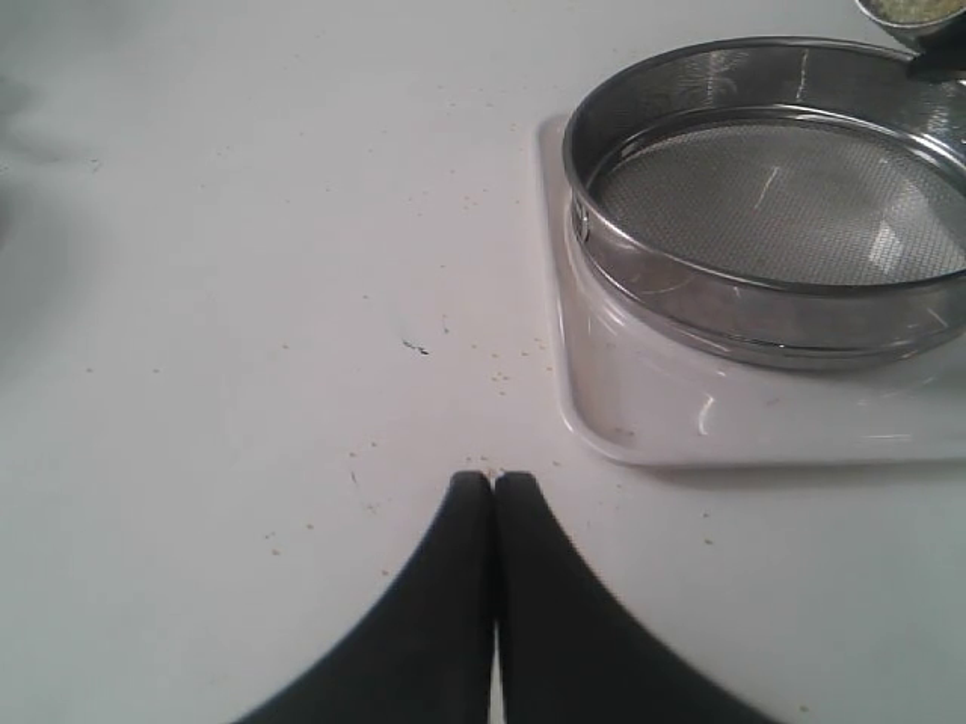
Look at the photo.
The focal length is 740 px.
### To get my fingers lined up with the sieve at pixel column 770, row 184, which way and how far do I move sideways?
15.0 centimetres right.

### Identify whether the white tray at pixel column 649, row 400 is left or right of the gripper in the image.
Right.

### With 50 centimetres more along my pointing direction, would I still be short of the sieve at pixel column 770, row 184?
Nope.

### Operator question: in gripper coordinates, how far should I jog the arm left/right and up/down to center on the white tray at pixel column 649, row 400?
6.6 centimetres right; 6.0 centimetres down.

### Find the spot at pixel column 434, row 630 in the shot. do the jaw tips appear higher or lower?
Higher.

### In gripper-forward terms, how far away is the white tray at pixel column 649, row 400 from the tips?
16.9 centimetres.

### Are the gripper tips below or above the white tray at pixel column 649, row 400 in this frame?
Below.

